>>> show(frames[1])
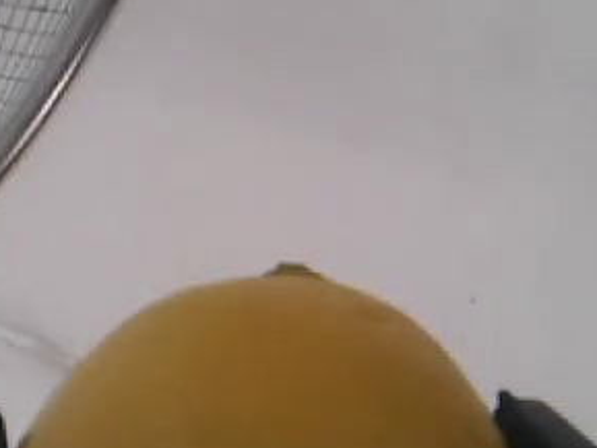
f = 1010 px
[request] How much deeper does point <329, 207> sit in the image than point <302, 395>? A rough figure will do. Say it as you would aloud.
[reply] one hundred eighty-eight millimetres
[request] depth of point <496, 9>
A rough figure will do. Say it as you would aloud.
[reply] two hundred seventy-nine millimetres
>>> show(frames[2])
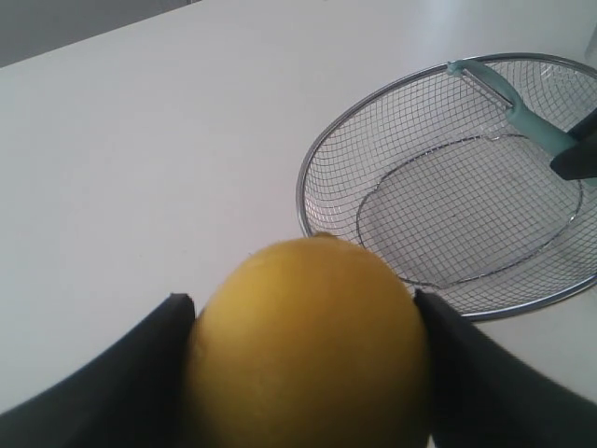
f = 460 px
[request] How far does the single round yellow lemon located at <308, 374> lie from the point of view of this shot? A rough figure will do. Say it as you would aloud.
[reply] eighty-four millimetres
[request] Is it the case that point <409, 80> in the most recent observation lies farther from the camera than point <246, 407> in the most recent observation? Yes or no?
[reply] yes
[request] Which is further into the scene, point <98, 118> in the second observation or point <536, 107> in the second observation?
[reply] point <98, 118> in the second observation
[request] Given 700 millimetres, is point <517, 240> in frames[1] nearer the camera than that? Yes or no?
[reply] yes
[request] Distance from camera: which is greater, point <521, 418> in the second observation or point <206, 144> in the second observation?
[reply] point <206, 144> in the second observation
